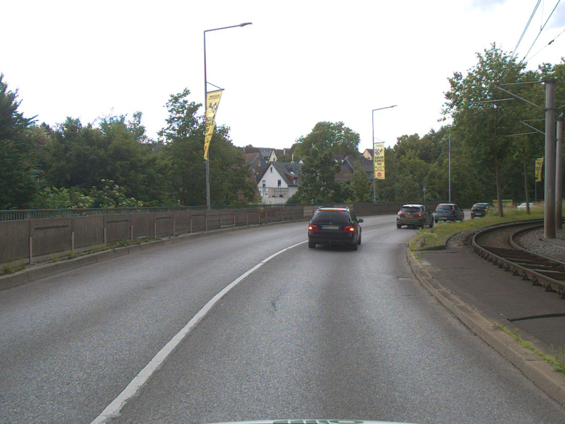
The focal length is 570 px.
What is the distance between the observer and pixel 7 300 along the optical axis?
8838 millimetres

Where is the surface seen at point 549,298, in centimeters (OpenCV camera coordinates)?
(400, 123, 850)

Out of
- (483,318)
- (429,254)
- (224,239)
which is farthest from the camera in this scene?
(224,239)

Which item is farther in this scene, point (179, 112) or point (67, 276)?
point (179, 112)

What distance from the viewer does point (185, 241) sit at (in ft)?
72.3

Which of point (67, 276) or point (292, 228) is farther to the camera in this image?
point (292, 228)

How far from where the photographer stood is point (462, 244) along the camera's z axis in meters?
20.6

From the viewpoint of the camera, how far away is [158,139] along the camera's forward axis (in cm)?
4437

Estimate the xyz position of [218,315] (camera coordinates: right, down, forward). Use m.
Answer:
(-0.90, 1.39, 8.05)

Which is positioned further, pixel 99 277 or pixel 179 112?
pixel 179 112

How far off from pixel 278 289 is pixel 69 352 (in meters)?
5.10

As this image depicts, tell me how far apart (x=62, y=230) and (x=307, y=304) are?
711cm

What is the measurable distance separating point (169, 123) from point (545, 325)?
121 ft

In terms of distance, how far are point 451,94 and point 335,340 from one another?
4365cm

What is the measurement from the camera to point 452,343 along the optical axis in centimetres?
666

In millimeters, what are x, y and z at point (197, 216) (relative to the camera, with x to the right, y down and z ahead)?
(-3772, 187, 25519)

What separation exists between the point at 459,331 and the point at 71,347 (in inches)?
182

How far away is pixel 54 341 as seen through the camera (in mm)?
6442

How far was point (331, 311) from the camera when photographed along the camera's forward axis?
8.56 meters

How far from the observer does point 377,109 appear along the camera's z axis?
59070 millimetres

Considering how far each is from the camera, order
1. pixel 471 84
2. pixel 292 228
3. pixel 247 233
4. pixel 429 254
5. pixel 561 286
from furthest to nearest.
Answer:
1. pixel 471 84
2. pixel 292 228
3. pixel 247 233
4. pixel 429 254
5. pixel 561 286

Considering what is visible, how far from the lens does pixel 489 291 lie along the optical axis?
9.63m

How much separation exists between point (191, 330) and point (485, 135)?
39.8 meters
